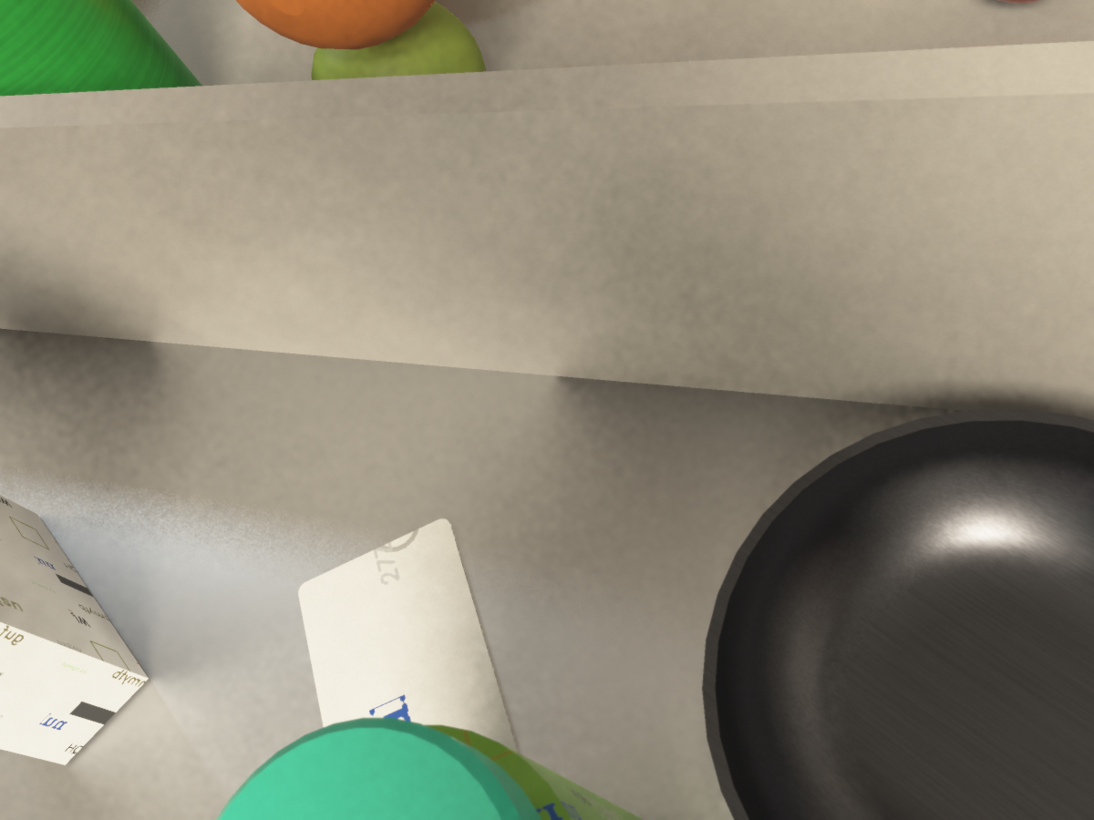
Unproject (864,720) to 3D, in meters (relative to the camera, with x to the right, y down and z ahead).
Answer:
(0.077, 0.075, 0.247)

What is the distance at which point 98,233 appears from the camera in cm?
32.6

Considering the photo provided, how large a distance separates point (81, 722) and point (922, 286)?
0.900ft

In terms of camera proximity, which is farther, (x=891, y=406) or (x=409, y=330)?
(x=409, y=330)

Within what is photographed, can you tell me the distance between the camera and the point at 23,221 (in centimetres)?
33.4

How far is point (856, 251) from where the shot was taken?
0.750 ft

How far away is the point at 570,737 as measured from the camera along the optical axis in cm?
27.3

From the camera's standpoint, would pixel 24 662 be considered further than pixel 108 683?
No

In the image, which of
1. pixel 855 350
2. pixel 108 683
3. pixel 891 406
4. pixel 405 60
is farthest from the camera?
pixel 405 60

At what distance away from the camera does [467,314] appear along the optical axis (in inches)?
12.11

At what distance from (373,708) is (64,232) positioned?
184mm

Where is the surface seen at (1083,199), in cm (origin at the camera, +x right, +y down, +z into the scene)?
(10.3, -4.0, 19.5)

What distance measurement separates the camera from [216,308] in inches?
13.96

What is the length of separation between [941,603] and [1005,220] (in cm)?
9.9

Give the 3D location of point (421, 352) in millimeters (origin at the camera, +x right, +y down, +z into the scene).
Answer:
(-42, -19, 341)

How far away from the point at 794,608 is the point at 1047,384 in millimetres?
85

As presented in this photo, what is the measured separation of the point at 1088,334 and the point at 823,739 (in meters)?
0.113

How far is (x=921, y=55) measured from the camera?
0.188 meters

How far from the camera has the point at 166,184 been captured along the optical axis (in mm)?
286

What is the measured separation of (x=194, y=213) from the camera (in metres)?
0.297

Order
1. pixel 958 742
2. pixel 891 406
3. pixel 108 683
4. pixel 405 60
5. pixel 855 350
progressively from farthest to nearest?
1. pixel 405 60
2. pixel 108 683
3. pixel 891 406
4. pixel 855 350
5. pixel 958 742

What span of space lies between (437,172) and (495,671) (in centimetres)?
13.9
